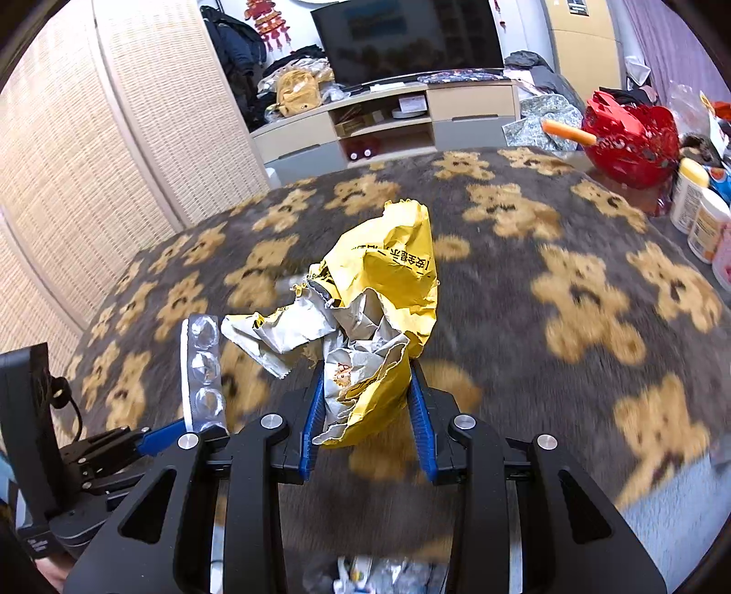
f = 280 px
Q1. How much larger is the depth of the surface at <432, 194> than that of the surface at <432, 441>?
A1. 27.3 centimeters

Q2. How much larger is the depth of the surface at <230, 77> than that of the surface at <257, 217>?
A2. 72.3 centimeters

Q3. How much larger is the depth of the surface at <429, 289> than that of the surface at <344, 360>?
A3. 2.1 centimeters

Q4. Quick one: depth of the surface at <247, 371>?
A4. 22.2 centimeters

Q5. What's the length of the vector from the surface at <344, 360> to the surface at <247, 371>?
A5. 16.0 centimeters

Q6. I'm wondering how far the surface at <432, 194> is from the surface at <432, 441>.
A6. 33.4 centimeters

Q7. how far is it the surface at <429, 289> to the surface at <230, 77>
A7. 192.9 centimeters

